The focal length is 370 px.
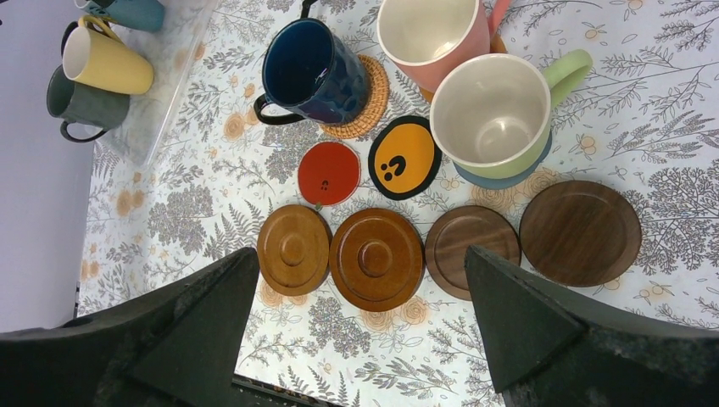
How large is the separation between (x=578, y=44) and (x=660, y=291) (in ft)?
0.719

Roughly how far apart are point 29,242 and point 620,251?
36.30 inches

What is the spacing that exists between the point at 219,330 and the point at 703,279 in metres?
0.340

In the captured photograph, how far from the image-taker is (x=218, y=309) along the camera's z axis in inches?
4.27

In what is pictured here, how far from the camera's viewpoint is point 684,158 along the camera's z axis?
0.930 feet

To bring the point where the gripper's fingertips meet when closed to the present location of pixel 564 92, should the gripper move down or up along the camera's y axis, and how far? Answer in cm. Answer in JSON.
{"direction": "up", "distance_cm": 10.7}

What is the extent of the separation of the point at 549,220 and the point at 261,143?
0.360 m

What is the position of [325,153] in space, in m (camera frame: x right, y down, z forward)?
(-0.045, -0.065, 0.440)

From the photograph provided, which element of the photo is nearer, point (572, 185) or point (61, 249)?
point (572, 185)

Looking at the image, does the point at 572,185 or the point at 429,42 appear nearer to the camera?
the point at 572,185

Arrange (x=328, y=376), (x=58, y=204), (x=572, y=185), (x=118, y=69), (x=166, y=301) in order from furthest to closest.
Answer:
(x=58, y=204) > (x=118, y=69) > (x=328, y=376) > (x=572, y=185) > (x=166, y=301)

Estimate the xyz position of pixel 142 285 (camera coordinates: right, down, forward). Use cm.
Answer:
(-35.6, 12.5, 58.8)

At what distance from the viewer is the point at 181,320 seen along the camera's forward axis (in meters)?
0.087

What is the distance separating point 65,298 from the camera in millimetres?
733

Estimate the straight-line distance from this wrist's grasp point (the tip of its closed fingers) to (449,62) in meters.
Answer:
0.196

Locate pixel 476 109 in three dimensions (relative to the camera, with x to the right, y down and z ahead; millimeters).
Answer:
(102, -88, 328)

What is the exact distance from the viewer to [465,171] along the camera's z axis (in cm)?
36.1

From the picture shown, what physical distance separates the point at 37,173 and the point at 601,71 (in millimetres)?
912

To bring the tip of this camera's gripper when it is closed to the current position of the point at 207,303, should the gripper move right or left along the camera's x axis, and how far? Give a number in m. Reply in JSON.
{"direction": "left", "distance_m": 0.043}

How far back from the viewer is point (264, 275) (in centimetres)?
45.5

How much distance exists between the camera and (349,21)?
44.4 centimetres

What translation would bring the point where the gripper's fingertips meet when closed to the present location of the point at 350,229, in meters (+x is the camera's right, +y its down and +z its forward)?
(-0.013, 0.006, 0.256)

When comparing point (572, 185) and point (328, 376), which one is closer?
point (572, 185)

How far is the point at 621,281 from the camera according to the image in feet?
0.969

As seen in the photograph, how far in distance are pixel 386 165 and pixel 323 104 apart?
3.69 inches

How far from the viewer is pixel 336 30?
0.452 metres

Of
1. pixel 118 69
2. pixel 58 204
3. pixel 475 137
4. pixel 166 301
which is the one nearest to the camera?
pixel 166 301
